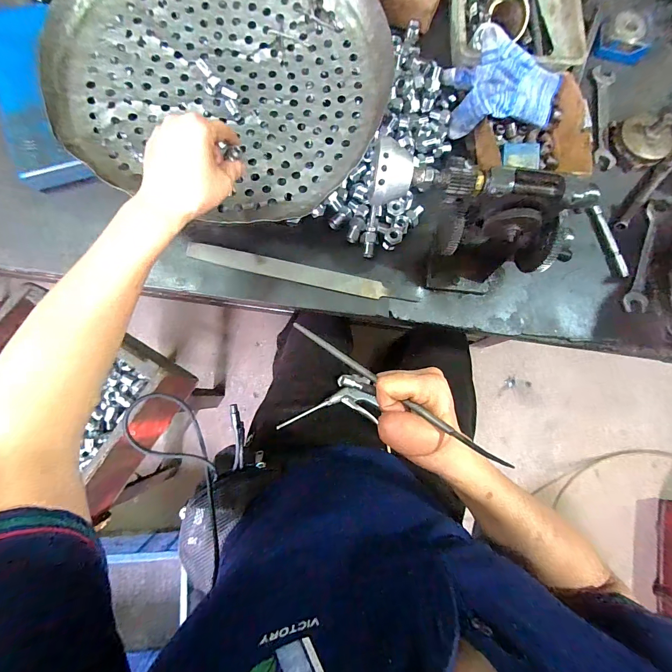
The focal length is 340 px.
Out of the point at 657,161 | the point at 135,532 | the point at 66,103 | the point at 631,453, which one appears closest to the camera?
the point at 66,103

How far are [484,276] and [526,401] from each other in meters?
0.768

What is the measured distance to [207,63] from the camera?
426mm

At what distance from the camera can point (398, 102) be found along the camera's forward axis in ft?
1.468

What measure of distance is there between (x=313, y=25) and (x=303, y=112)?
0.114 metres

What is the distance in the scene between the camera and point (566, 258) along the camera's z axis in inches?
17.14

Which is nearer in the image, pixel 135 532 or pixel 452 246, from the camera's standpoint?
pixel 452 246

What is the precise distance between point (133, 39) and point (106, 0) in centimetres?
5.3

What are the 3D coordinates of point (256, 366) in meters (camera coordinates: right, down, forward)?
(-0.240, 0.091, 1.013)

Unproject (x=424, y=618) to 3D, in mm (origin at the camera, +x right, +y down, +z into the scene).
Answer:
(49, 154, 184)

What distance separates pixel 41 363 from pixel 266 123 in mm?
359

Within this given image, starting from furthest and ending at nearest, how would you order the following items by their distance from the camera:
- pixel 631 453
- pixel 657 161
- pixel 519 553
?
pixel 631 453
pixel 657 161
pixel 519 553

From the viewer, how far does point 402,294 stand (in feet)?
1.448

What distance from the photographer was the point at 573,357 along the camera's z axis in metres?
1.022

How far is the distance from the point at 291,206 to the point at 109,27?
12.40 inches

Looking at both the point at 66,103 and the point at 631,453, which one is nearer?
the point at 66,103

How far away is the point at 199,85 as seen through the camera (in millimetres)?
422

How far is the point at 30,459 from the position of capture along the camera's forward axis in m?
0.203

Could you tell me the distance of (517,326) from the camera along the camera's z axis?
1.486 feet

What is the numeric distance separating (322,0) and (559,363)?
1.066 m

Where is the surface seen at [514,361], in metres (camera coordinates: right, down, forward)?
(0.569, 0.081, 1.071)

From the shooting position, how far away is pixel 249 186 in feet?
1.300

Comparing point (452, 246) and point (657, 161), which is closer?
point (452, 246)
